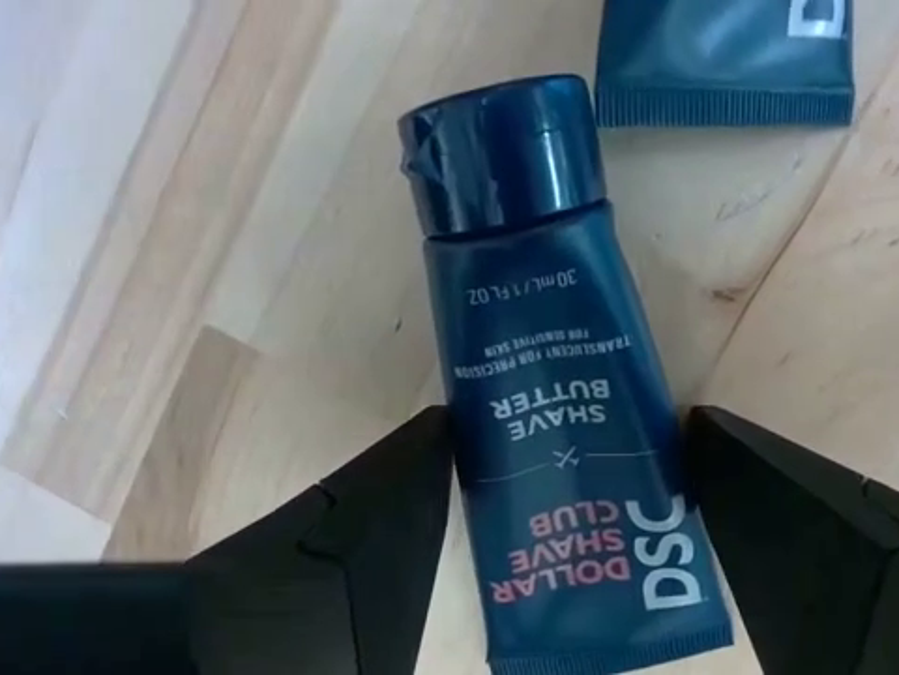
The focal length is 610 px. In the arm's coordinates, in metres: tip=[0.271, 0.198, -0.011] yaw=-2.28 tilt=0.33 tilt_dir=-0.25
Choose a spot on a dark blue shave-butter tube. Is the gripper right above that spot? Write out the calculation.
Dark blue shave-butter tube: pixel (707, 62)
Where the gripper would land: (586, 439)
Offset right in the picture ≈ 0.018 m
Offset up in the picture ≈ 0.059 m
Picture right, in the arm's axes = (cos(yaw), sin(yaw)) = (cos(-2.28), sin(-2.28)) = (-0.651, -0.759)
Picture up, in the arm's axes = (-sin(yaw), cos(yaw)) = (0.759, -0.651)
Move = offset right × picture right + offset up × picture up = 0.018 × (-0.651, -0.759) + 0.059 × (0.759, -0.651) = (0.033, -0.052) m
Goal = tip + move = (0.271, 0.198) + (0.033, -0.052) = (0.304, 0.146) m
Length of the move = √(0.033² + (-0.052)²) = 0.062 m
Lined up (within 0.02 m)? 0.062 ≥ 0.02, so no
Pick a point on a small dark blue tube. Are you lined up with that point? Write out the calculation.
Small dark blue tube: pixel (602, 600)
Where the gripper would land: (586, 439)
Offset right in the picture ≈ 0.004 m
Offset up in the picture ≈ -0.018 m
Picture right, in the arm's axes = (cos(yaw), sin(yaw)) = (cos(-2.28), sin(-2.28)) = (-0.651, -0.759)
Picture up, in the arm's axes = (-sin(yaw), cos(yaw)) = (0.759, -0.651)
Move = offset right × picture right + offset up × picture up = 0.004 × (-0.651, -0.759) + (-0.018) × (0.759, -0.651) = (-0.016, 0.009) m
Goal = tip + move = (0.271, 0.198) + (-0.016, 0.009) = (0.255, 0.207) m
Length of the move = √((-0.016)² + 0.009²) = 0.018 m
Lined up (within 0.02 m)? 0.018 < 0.02, so yes
